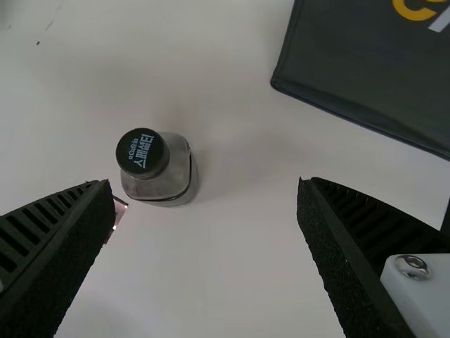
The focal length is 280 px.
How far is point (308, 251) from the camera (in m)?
0.351
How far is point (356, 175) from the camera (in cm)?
37.3
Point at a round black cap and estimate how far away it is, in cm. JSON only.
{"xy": [141, 151], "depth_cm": 21.6}
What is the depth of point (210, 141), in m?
0.385
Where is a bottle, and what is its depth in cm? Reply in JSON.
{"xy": [157, 162], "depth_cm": 21.4}
